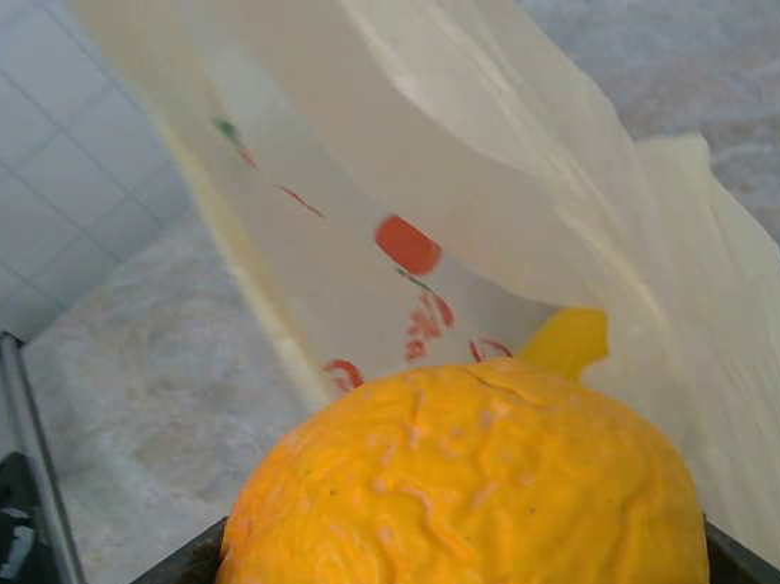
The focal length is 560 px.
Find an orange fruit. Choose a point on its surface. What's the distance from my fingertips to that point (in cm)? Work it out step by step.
Where the fingertips would meet: at (461, 547), depth: about 9.5 cm
Orange fruit: at (483, 521), depth: about 6.4 cm
Ahead = object depth - fingertip depth = 6.4 - 9.5 = -3.1 cm
Right of the fingertips: about 0.2 cm
Down from the fingertips: about -1.4 cm
Straight-line distance = sqrt(ahead^2 + right^2 + down^2) = sqrt((-3.1)^2 + 0.2^2 + (-1.4)^2) = 3.4 cm
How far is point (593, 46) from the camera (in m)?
0.500
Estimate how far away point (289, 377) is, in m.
0.403
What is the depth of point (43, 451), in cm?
46.6
